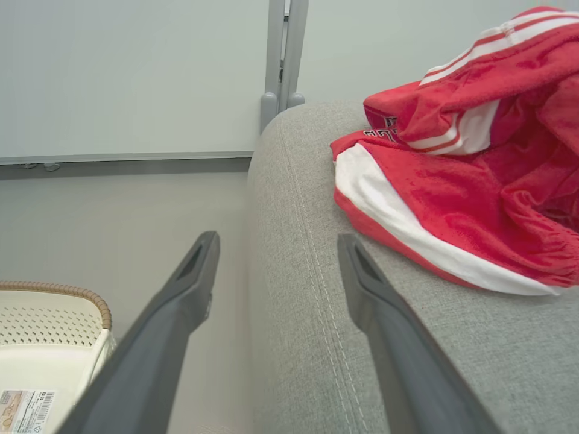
Of the paper label at [20, 410] and the point at [297, 101], nearest the camera position is the paper label at [20, 410].
The camera depth at the point at [565, 182] is 18.2 centimetres.
From the viewpoint of this photo, the point at [263, 219] is 32.1 centimetres away.
